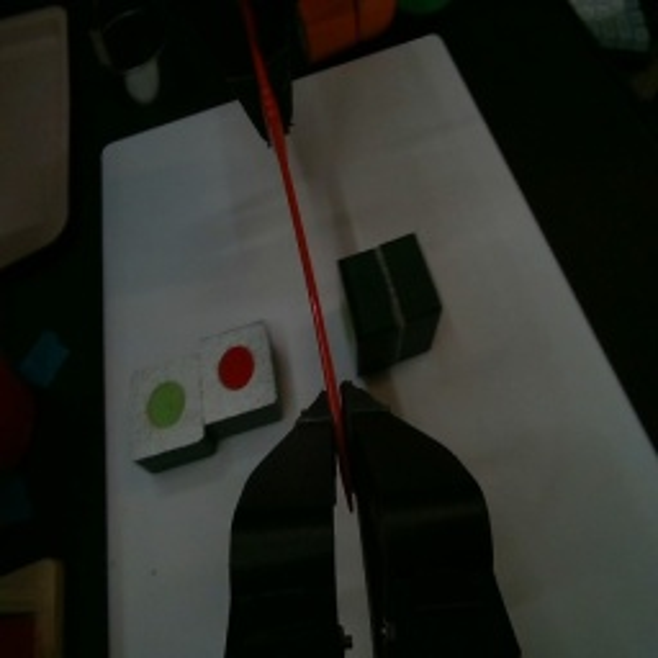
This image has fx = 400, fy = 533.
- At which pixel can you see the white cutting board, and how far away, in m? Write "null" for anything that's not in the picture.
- [515, 232], 0.244 m
